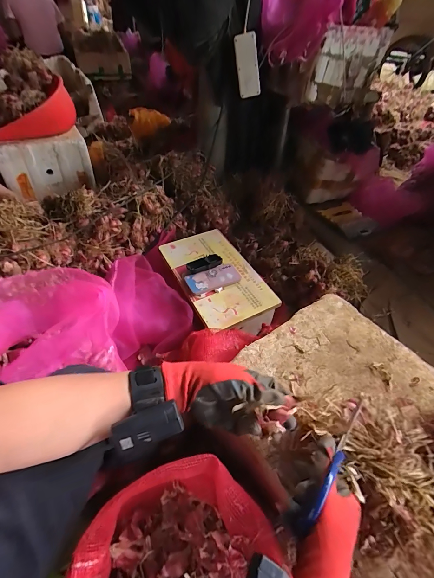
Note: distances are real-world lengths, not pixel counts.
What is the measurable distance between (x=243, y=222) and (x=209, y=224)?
228mm

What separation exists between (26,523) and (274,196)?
1254mm

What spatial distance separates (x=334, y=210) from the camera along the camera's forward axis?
1594mm

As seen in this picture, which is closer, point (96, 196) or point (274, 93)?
point (96, 196)

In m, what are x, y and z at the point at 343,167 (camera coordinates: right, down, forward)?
(0.639, -0.613, 1.471)

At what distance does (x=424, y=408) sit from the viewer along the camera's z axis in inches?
21.07

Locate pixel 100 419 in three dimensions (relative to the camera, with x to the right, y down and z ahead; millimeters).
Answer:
(-123, 137, 307)

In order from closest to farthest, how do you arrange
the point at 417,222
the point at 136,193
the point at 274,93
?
the point at 136,193, the point at 274,93, the point at 417,222

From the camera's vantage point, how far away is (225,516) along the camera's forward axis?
16.39 inches

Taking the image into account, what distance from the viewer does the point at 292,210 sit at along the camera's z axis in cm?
131.2

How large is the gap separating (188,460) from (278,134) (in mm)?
1402

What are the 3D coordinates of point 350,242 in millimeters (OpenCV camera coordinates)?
(677, -234, 1479)

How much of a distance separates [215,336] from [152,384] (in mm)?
385

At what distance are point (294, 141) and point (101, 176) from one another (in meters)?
1.098

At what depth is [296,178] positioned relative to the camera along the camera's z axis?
4.873ft

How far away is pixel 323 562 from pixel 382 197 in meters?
1.846

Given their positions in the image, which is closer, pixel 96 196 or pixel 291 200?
pixel 96 196

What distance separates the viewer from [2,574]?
290 mm

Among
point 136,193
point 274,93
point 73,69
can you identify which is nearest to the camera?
point 136,193

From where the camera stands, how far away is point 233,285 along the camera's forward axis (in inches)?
35.36

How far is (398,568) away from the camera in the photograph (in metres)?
0.396

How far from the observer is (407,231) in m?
1.406

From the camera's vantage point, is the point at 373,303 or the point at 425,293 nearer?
the point at 373,303
